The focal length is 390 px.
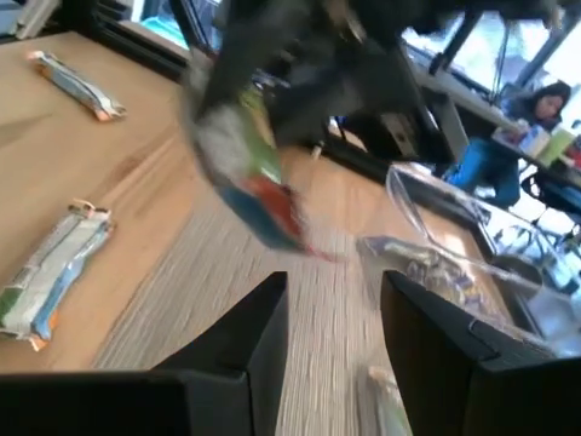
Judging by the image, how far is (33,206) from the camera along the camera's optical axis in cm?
30.8

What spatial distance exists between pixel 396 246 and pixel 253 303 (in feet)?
1.356

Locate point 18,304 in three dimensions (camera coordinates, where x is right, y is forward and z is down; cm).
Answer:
(-15.3, 22.3, 4.9)

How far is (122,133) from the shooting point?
0.446 metres

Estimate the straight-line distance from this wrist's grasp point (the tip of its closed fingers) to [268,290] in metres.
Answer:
0.025

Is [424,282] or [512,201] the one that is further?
[512,201]

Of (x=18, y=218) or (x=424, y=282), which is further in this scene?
(x=424, y=282)

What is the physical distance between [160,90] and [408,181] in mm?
437

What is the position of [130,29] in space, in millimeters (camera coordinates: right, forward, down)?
(-273, 671, -321)

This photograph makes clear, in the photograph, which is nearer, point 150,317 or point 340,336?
point 150,317

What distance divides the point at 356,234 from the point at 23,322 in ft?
1.198

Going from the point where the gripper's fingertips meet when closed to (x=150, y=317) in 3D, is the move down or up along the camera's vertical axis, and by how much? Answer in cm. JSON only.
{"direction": "down", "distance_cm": 5.1}

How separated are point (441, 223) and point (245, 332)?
640 mm

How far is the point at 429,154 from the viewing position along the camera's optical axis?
7.98 inches

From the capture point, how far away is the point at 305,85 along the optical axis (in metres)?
0.162

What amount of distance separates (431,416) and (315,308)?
288mm

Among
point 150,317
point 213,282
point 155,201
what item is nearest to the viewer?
point 150,317

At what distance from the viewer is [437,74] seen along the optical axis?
3.557 ft

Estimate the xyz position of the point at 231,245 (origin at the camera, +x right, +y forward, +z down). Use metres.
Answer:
(-0.055, 0.375, 0.026)

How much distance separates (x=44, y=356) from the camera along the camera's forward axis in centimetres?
22.6

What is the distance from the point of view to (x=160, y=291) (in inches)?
11.70

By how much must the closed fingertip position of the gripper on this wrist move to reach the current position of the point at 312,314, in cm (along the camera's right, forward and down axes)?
(0.7, 24.1, 6.7)

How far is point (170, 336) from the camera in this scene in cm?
27.1

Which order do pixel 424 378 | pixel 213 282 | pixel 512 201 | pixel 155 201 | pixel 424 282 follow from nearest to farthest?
pixel 424 378
pixel 213 282
pixel 155 201
pixel 424 282
pixel 512 201

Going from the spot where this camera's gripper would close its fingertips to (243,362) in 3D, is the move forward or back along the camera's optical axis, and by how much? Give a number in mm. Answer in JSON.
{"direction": "back", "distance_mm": 49}

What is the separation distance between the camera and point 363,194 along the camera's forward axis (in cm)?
60.4

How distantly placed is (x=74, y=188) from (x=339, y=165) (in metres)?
0.418
